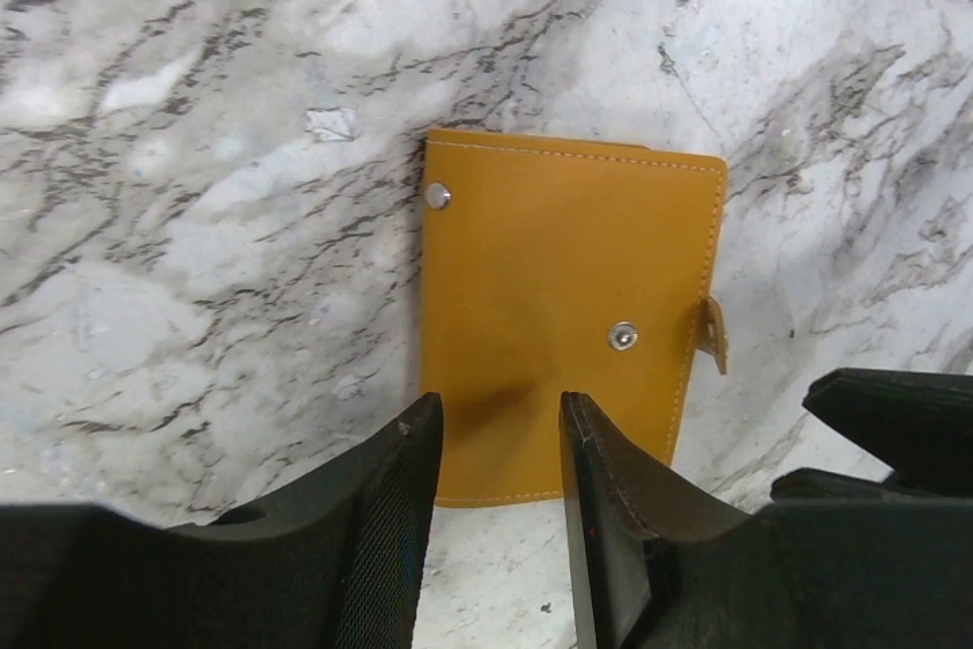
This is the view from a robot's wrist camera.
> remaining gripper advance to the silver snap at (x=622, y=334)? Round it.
About 3 cm.
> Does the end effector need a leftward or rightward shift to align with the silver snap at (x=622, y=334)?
Right.
